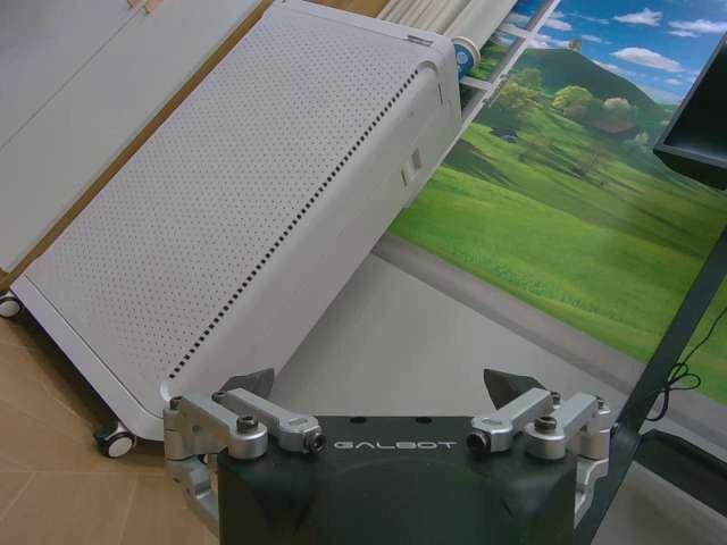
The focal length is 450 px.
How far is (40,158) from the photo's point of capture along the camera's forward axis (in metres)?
1.165

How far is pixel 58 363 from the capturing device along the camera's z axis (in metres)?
0.978

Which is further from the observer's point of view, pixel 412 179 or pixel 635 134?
pixel 635 134

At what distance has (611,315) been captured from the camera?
3.550ft

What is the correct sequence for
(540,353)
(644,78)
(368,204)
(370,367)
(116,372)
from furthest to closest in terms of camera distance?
(644,78), (370,367), (540,353), (368,204), (116,372)

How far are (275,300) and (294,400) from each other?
1.453 feet

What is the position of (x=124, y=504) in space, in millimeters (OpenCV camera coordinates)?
(-363, 354, 687)

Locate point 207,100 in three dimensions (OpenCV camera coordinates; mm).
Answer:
(-372, -439, 1093)

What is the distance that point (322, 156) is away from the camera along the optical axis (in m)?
0.909

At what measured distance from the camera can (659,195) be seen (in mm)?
1168

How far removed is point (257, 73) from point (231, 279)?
0.557 meters

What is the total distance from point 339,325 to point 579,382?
634mm

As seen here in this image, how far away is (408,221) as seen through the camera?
1.350 metres

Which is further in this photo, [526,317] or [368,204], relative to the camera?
[526,317]

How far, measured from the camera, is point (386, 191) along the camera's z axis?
3.390 feet

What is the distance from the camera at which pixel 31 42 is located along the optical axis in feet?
4.710

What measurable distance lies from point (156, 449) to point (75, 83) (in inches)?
41.43

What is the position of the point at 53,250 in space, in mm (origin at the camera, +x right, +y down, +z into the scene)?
(-708, -64, 1028)

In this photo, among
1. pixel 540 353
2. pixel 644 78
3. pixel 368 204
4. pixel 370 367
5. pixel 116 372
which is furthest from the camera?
pixel 644 78

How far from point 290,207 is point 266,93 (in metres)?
0.347

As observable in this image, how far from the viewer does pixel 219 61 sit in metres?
1.151

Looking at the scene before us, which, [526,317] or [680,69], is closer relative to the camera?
[526,317]

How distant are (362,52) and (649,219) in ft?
2.769
